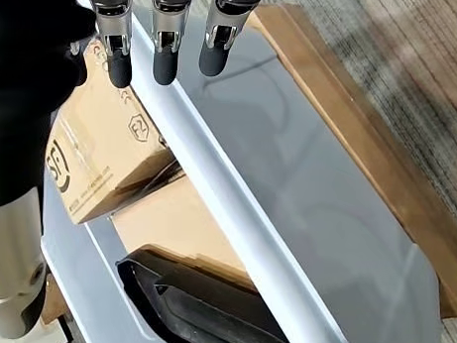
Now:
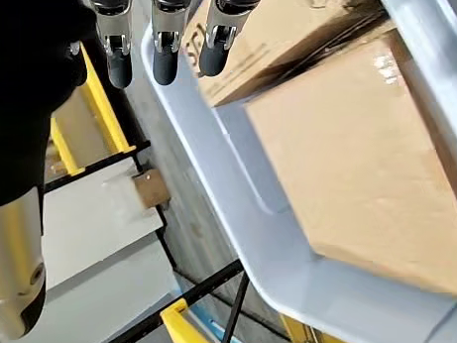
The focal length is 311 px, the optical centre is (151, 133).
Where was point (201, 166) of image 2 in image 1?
[70, 291]
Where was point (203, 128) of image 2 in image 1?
[73, 245]
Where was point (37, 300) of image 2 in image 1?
on the gripper
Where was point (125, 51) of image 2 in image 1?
on the gripper
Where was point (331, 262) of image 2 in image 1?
out of view
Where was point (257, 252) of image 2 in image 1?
out of view
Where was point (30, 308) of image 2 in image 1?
on the gripper
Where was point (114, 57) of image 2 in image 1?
on the gripper
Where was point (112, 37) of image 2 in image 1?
on the gripper
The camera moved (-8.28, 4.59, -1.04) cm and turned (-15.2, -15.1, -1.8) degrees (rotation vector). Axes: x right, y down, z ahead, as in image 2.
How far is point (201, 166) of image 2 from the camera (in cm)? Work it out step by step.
In image 1: (70, 291)
Lens distortion: small
With the camera's turn undone = (70, 291) rotated by (15.2, 15.1, 1.8) degrees = (154, 193)
Shift in x = 154 - 201 = -47 px
Pixels from centre = 154 - 151 = 3 px
Depth = (focal length · move right - pixels from centre · move ahead) / shift = (311 · (-8.28) - 3 · (-1.04)) / (-47) = (-2575.08 - (-3.12)) / (-47) = -2571.96 / (-47) = 54.7 cm
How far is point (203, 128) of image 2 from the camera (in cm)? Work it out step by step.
In image 1: (73, 245)
Lens distortion: small
With the camera's turn undone = (73, 245) rotated by (15.2, 15.1, 1.8) degrees = (157, 155)
Shift in x = 157 - 203 = -46 px
Pixels from centre = 157 - 151 = 6 px
Depth = (focal length · move right - pixels from centre · move ahead) / shift = (311 · (-8.28) - 6 · (-1.04)) / (-46) = (-2575.08 - (-6.24)) / (-46) = -2568.84 / (-46) = 55.8 cm
